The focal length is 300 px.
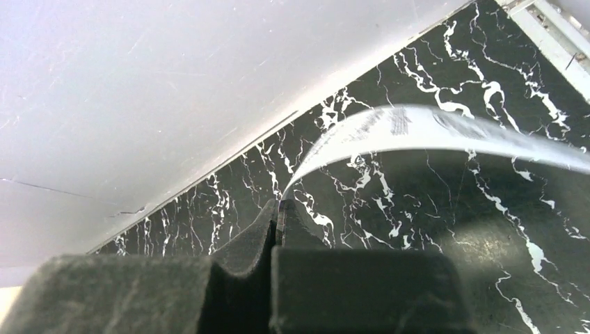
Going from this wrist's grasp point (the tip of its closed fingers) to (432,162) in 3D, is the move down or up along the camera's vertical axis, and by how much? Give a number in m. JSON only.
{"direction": "up", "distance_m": 0.027}

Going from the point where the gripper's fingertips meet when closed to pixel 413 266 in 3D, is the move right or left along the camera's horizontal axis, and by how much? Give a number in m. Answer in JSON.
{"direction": "right", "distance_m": 0.021}

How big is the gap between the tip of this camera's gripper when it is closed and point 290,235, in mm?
56

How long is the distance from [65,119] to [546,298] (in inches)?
23.78

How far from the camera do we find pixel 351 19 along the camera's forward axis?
1.275ft

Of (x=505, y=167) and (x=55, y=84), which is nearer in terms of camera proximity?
(x=505, y=167)

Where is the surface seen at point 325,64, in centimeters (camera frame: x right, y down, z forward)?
(4.5, -15.6, 44.4)

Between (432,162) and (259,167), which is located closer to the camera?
(432,162)

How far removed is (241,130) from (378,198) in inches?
10.45

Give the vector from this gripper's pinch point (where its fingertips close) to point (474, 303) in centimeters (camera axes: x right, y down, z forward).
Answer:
(19.2, 12.0, 15.8)

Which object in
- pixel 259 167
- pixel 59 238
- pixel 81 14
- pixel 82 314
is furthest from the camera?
pixel 59 238

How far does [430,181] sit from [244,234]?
0.317m

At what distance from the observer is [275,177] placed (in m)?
0.492

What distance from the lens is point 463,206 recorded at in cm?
33.4

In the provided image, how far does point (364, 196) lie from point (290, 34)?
23.3cm

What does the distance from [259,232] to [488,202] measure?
314 mm

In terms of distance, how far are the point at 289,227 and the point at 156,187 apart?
58.8cm

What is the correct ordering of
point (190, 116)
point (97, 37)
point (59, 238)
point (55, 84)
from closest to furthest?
1. point (97, 37)
2. point (55, 84)
3. point (190, 116)
4. point (59, 238)

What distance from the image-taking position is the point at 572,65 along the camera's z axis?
31.2cm

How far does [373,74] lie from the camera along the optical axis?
17.27 inches

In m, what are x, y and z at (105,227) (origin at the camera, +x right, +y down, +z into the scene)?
(-0.451, 0.137, 0.710)

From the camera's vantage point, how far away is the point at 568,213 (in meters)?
0.284

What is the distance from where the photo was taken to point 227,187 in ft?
1.804

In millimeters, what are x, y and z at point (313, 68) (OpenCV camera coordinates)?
(26, -150, 445)

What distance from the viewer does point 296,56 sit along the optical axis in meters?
0.421

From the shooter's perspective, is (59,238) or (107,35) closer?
(107,35)

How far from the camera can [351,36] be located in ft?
1.354
